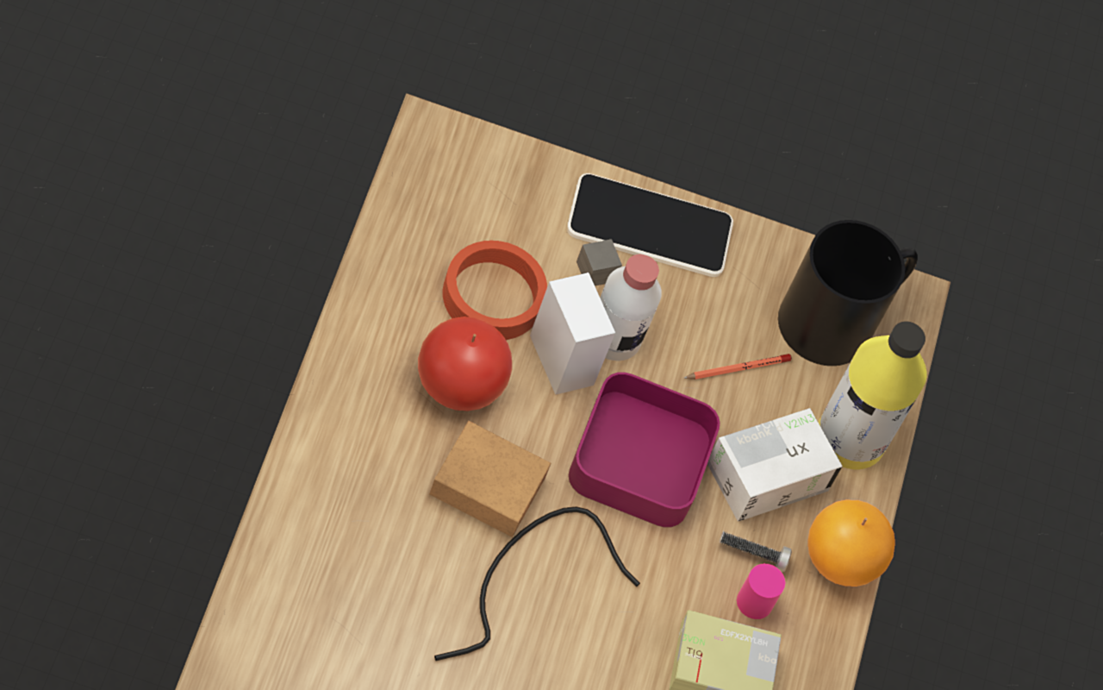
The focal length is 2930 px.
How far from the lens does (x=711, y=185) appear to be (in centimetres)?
393.6

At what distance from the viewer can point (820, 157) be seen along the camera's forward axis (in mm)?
3998

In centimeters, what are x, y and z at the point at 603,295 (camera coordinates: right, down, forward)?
(4.7, -4.5, 263.3)

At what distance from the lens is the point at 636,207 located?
276.9 centimetres

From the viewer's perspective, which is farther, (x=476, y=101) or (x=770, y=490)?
(x=476, y=101)

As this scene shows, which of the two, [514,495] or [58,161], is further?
[58,161]

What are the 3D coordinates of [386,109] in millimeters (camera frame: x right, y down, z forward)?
(-220, -313, 3895)

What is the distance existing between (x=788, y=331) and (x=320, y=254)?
116.0 centimetres

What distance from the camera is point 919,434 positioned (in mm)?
3792

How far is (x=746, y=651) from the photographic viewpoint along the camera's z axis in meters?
2.522

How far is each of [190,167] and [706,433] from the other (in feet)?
4.317

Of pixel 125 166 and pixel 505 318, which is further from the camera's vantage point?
pixel 125 166

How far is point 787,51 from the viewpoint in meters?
4.084

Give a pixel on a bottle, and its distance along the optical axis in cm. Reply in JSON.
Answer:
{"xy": [875, 396], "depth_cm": 257.1}

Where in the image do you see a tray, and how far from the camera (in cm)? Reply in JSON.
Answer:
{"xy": [644, 449], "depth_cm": 263.7}

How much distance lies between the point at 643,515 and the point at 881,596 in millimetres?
1121

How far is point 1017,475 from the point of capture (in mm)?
3789

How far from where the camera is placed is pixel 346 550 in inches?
99.51

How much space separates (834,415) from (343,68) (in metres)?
1.454
